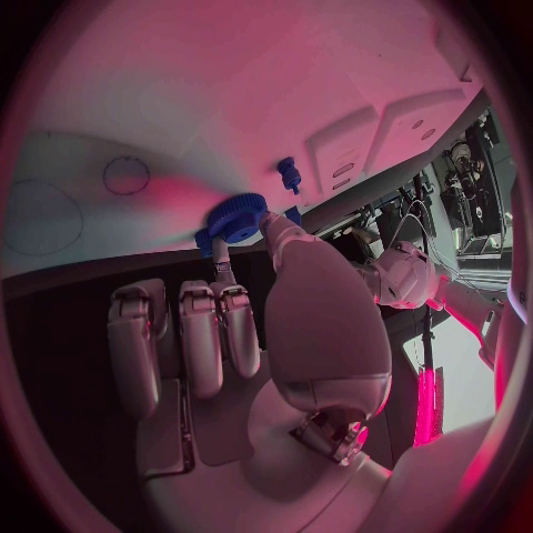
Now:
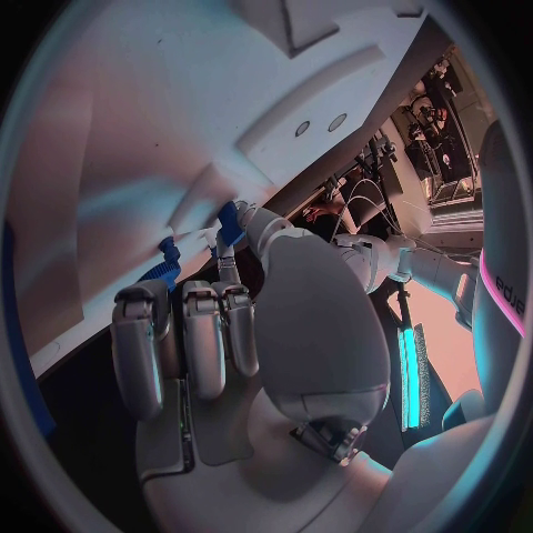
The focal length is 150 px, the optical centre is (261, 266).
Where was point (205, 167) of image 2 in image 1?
[373, 106]
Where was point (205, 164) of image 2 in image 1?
[375, 104]
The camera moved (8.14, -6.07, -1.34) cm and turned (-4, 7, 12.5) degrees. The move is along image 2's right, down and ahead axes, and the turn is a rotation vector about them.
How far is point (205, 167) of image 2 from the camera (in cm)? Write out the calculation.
In image 1: (373, 106)
Lens distortion: too large to triangulate
Estimated depth ≈ 7.8 cm
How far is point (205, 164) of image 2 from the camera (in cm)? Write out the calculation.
In image 1: (375, 104)
Lens distortion: too large to triangulate
Estimated depth ≈ 7.6 cm
